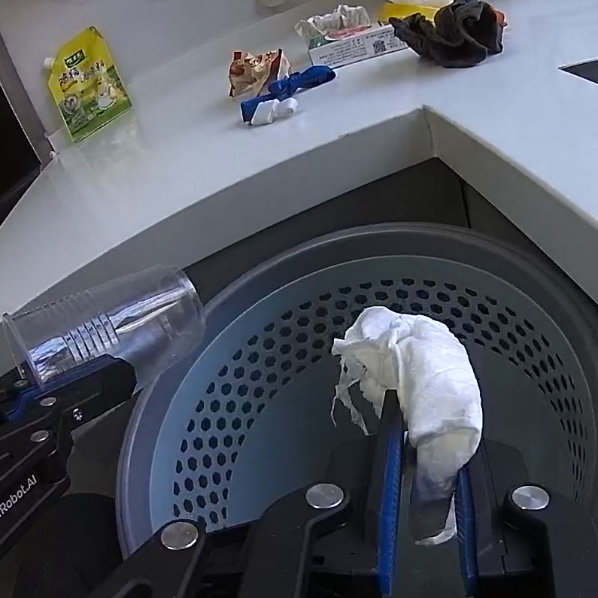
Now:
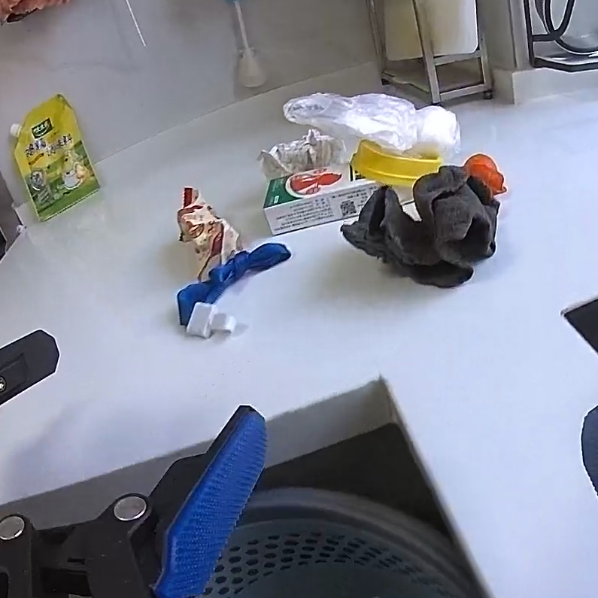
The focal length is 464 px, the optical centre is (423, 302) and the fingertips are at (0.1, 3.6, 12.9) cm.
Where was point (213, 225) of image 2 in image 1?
[270, 55]
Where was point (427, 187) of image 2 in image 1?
[446, 8]
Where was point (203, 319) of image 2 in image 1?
[267, 109]
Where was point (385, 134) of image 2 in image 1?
out of view
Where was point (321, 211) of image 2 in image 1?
[357, 50]
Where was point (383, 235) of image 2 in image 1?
[419, 28]
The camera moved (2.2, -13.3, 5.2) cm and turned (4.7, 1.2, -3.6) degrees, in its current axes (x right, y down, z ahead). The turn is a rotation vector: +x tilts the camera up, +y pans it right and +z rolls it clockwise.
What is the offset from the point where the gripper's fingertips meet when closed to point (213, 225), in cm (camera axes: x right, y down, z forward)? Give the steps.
Same point in image 1: (270, 55)
Lens distortion: too large to triangulate
Depth ≈ 29.4 cm
Right of the camera ≈ -14.6 cm
Down from the camera ≈ -5.3 cm
Offset = (right, down, depth) − fingertips = (-14.6, -5.3, 29.4) − (0.1, 3.6, 12.9) = (-14.7, -8.9, 16.5) cm
Is that point where the fingertips would close? no
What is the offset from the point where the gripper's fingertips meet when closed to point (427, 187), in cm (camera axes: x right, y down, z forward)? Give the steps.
Same point in image 1: (446, 8)
Lens distortion: too large to triangulate
Depth ≈ 26.7 cm
Right of the camera = (x − centre x) × depth ÷ focal length = (427 − 423) × 26.7 ÷ 464 = 0.2 cm
Down from the camera = (y − centre y) × depth ÷ focal length = (187 − 302) × 26.7 ÷ 464 = -6.6 cm
Offset = (right, down, depth) − fingertips = (0.2, -6.6, 26.7) − (0.1, 3.6, 12.9) = (0.1, -10.2, 13.8) cm
Is that point where the fingertips would close? no
